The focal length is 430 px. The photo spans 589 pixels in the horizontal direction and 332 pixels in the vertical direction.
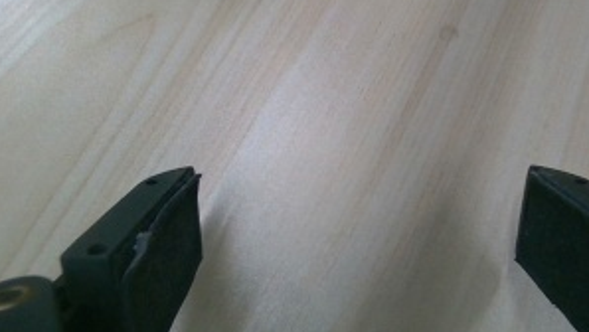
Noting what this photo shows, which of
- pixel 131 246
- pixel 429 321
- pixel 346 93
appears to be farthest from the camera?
pixel 346 93

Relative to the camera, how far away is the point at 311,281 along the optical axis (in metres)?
0.107

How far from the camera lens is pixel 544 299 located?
10.2 centimetres

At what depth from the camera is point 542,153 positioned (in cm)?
11.6

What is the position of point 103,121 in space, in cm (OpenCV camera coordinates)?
(-5.4, -1.3, 12.4)

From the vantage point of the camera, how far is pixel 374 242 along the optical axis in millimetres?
110

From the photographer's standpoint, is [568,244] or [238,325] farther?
[238,325]

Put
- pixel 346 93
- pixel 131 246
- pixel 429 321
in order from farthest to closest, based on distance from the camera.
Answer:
pixel 346 93 → pixel 429 321 → pixel 131 246

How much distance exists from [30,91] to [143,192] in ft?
0.244

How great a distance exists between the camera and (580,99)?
121 millimetres

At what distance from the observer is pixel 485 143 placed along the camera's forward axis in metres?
0.118

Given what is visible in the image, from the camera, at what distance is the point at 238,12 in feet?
0.447

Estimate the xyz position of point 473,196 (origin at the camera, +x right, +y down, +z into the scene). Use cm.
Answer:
(4.8, 0.8, 11.3)

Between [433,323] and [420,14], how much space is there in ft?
0.302

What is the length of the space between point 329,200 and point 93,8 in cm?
9.6

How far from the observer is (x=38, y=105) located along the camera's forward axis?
0.127 meters

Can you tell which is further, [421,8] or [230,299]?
[421,8]

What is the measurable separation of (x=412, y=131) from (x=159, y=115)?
72 mm

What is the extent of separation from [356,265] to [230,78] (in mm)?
65

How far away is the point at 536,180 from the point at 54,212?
0.382 ft

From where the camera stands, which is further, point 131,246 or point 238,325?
point 238,325

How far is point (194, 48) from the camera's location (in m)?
0.132

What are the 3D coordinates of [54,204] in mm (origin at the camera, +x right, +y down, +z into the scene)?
(-63, 10, 117)
